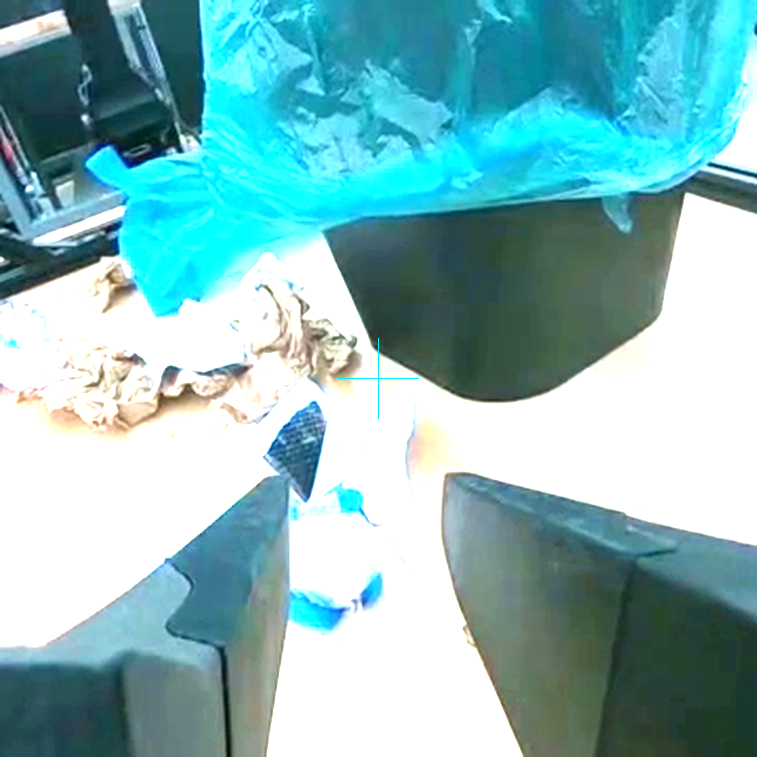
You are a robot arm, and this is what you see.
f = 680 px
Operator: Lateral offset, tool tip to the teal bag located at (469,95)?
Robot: Right by 2.0 inches.
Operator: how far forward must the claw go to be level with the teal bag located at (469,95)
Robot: Approximately 7.0 inches.
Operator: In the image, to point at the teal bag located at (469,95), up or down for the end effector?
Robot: Up.
